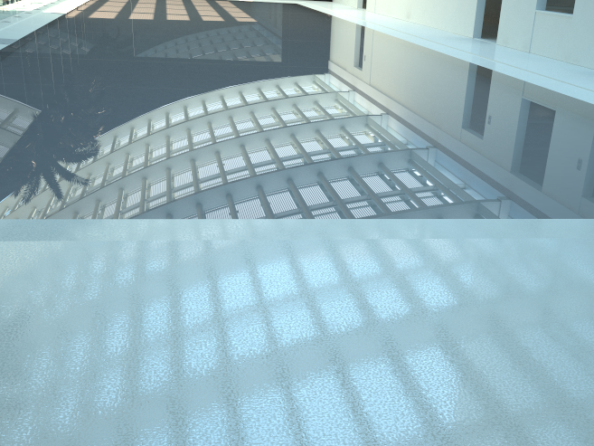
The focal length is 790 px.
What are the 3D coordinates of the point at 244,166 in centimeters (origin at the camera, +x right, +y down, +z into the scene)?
(-44, -46, 689)

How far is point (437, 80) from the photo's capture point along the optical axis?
44.0 ft

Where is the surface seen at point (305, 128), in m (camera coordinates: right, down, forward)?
(0.09, -0.97, 8.72)

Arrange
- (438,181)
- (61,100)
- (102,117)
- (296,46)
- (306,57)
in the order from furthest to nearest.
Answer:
(296,46) → (306,57) → (61,100) → (102,117) → (438,181)

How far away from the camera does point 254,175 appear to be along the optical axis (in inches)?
258

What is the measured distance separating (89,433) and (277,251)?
83.4 inches

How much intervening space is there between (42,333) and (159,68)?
33.0 ft

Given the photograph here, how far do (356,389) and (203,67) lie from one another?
10990 mm

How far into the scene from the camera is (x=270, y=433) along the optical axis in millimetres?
2692

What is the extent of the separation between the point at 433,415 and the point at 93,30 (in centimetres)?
1769

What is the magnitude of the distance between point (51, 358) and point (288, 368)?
96cm

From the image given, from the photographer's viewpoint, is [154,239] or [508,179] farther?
[508,179]

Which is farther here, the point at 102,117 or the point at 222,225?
the point at 102,117

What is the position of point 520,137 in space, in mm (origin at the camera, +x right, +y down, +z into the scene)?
(2427, -912, 8815)

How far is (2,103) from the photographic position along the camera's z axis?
30.4 ft

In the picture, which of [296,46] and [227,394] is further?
[296,46]

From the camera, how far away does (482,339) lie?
3531 millimetres

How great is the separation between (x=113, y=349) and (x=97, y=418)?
569 mm

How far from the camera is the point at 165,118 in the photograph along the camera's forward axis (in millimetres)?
8888

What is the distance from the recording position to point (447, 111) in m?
10.3

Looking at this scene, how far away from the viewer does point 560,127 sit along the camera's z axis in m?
9.57

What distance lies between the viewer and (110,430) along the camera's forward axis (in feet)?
8.82

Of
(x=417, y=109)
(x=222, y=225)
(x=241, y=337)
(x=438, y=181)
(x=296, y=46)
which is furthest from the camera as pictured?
(x=296, y=46)
